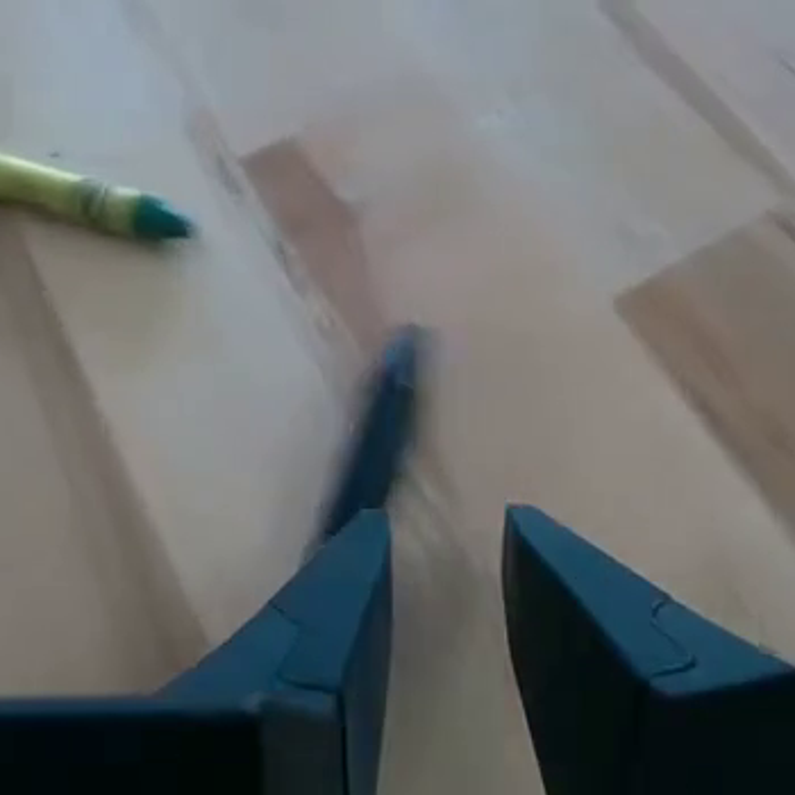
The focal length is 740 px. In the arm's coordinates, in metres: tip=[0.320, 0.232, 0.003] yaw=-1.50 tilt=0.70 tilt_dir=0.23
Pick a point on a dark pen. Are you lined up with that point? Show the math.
Dark pen: at (378, 432)
Spot straight below the gripper: (449, 550)
Gap right in the image: about -0.011 m
Gap up in the image: about 0.019 m
Image right, in the arm's axes = (cos(yaw), sin(yaw)) = (cos(-1.50), sin(-1.50)) = (0.071, -0.997)
Image up, in the arm's axes = (-sin(yaw), cos(yaw)) = (0.997, 0.071)
Move = gap right * image right + gap up * image up = -0.011 * (0.071, -0.997) + 0.019 * (0.997, 0.071) = (0.018, 0.012) m
New position = tip + move = (0.320, 0.232) + (0.018, 0.012) = (0.338, 0.244) m
Length of the move = sqrt(0.018^2 + 0.012^2) = 0.022 m
Lined up (within 0.02 m)? 0.022 >= 0.02, so no
